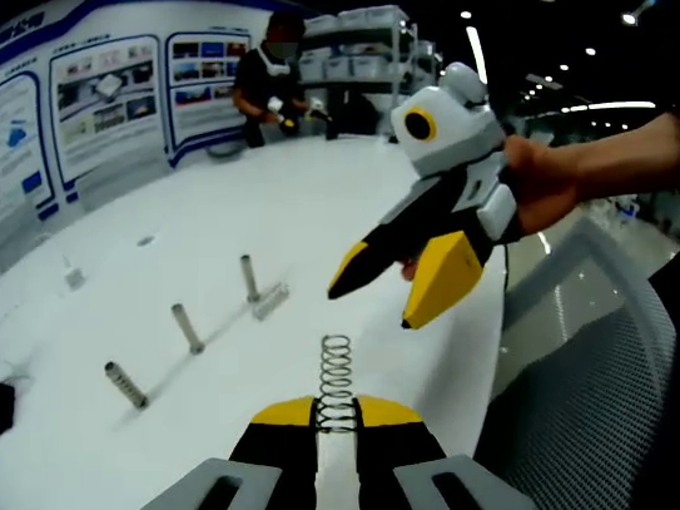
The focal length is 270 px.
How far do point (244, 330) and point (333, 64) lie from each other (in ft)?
9.088

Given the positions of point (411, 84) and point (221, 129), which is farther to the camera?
point (411, 84)

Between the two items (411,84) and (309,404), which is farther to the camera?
(411,84)

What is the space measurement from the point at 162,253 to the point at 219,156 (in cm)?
73.7

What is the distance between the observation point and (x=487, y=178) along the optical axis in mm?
136

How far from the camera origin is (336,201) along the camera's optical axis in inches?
22.29

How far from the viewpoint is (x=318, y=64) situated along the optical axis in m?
2.227

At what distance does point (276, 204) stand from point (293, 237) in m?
0.158

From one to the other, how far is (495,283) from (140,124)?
2347mm

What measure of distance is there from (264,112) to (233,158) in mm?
357

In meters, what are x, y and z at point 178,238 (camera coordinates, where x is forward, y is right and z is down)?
(0.429, -0.299, -0.035)

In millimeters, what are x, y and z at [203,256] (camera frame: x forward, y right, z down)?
(377, -213, -1)

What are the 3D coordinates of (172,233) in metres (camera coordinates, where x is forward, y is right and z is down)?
(0.449, -0.329, -0.047)

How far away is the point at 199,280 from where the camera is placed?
32.5cm

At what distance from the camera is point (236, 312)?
27.7 cm

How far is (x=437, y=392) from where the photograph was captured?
0.196 m

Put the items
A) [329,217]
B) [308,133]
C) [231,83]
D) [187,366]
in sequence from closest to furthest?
[187,366], [329,217], [308,133], [231,83]

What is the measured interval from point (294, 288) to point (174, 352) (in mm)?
160

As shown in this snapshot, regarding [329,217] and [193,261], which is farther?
[329,217]

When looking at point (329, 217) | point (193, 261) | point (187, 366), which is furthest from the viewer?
point (329, 217)

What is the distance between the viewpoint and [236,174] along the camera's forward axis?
80.2cm

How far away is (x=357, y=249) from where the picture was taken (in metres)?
0.199

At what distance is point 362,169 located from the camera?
81.0 cm
